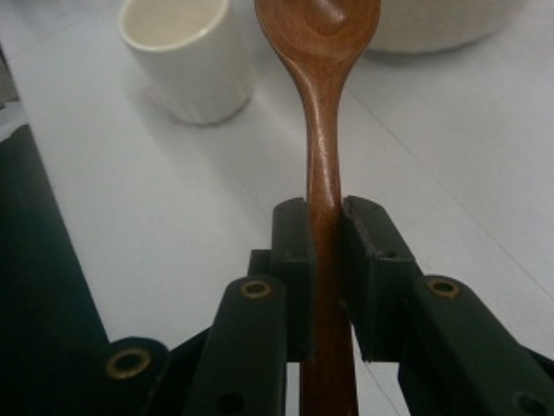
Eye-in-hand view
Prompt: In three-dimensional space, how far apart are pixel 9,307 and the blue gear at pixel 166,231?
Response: can't see any blue gear

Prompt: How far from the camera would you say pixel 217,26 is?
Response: 19.7 cm

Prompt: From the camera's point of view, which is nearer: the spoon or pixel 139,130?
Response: the spoon

